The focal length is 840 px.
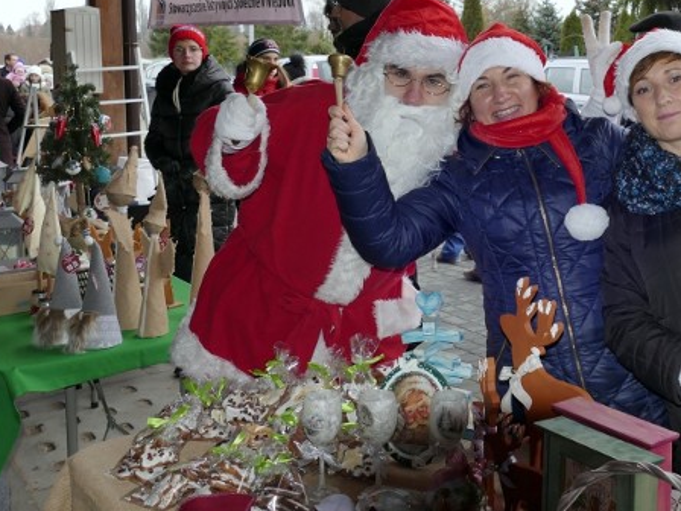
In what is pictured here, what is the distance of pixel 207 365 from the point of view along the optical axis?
7.73 ft

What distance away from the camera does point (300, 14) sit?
6.84 meters

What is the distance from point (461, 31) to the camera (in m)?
2.22

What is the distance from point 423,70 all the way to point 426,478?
41.7 inches

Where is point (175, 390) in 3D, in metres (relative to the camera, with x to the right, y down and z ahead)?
(-0.84, 0.68, 4.25)

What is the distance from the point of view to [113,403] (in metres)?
4.08

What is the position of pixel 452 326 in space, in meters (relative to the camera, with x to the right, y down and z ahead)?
(0.72, 0.46, 5.42)

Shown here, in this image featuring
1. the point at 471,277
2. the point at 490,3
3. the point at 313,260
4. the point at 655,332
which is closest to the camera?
the point at 655,332

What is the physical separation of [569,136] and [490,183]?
0.20m

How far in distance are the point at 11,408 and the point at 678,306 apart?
178cm

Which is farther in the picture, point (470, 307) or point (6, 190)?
point (470, 307)

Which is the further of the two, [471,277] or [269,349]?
[471,277]

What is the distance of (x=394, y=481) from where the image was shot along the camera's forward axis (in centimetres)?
156

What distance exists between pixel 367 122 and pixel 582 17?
0.66 m

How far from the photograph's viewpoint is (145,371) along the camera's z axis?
455 cm

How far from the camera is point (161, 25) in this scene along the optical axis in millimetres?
8026

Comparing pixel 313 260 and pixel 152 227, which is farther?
pixel 152 227

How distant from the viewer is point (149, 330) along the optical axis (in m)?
2.64

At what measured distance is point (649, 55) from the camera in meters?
1.60

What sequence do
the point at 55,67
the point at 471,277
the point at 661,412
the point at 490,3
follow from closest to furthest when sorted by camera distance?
the point at 661,412 < the point at 55,67 < the point at 471,277 < the point at 490,3

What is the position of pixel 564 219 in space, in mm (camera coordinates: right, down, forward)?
(456, -73, 1701)

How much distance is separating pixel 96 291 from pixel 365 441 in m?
1.24

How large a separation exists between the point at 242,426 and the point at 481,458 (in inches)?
19.6
